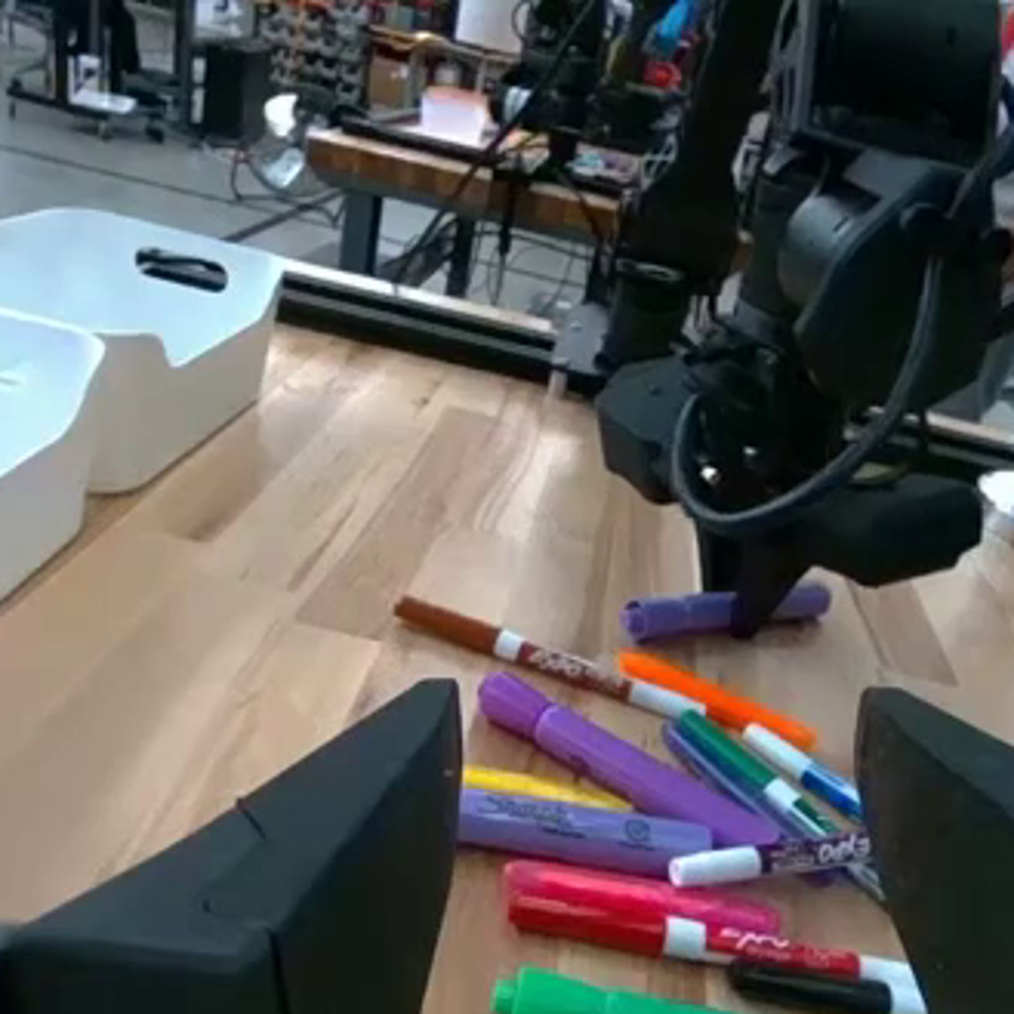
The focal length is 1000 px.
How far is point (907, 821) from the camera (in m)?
0.094
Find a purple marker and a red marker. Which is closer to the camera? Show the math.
Purple marker: at (559, 728), depth ≈ 36.2 cm
Red marker: at (676, 938), depth ≈ 28.9 cm
Compare the depths: 28.9 < 36.2
Closer: red marker
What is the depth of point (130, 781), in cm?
31.2
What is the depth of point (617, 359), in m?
0.723
